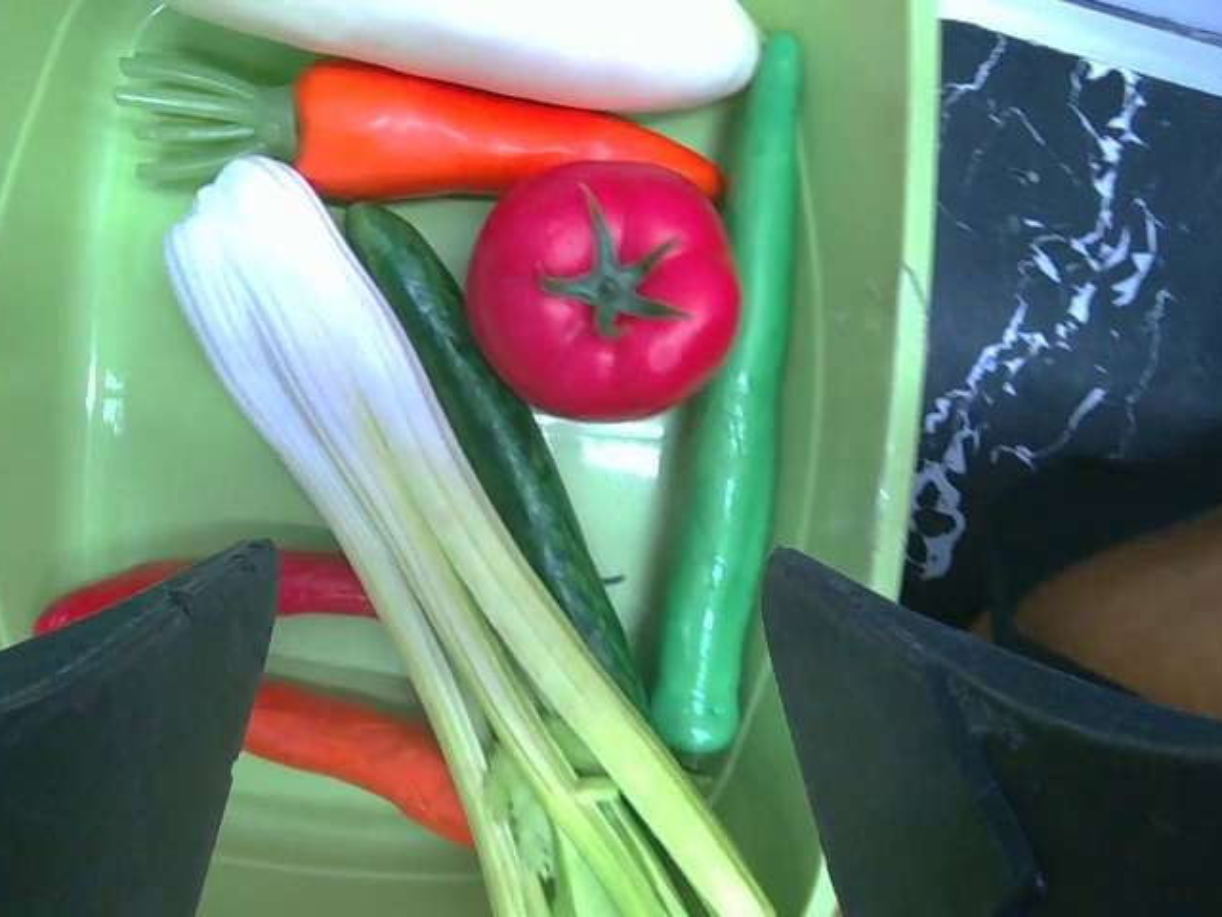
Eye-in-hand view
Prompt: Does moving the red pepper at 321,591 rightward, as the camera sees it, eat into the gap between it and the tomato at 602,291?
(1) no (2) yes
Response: 2

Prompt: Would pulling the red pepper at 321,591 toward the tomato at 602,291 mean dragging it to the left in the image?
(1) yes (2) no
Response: 2

